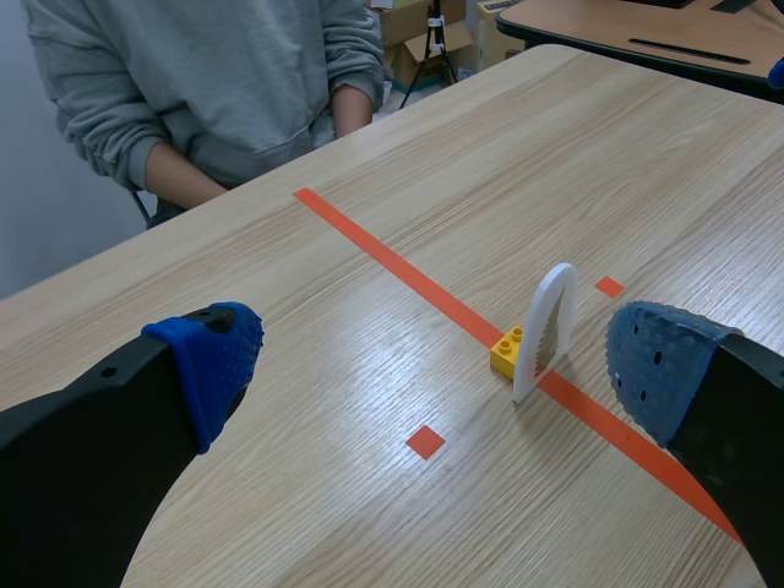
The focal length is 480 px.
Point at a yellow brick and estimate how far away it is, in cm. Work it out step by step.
Location: (506, 353)
Edge pixels: (499, 372), (508, 332)
Apparent size = √((508 − 499)² + (372 − 332)²) = 41 px
True size ≈ 3.0 cm
Depth = focal length × true size ÷ apparent size = 480 × 3.0 ÷ 41 = 35.1 cm
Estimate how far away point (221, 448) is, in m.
0.33
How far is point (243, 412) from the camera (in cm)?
34.6
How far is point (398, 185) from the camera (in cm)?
51.1
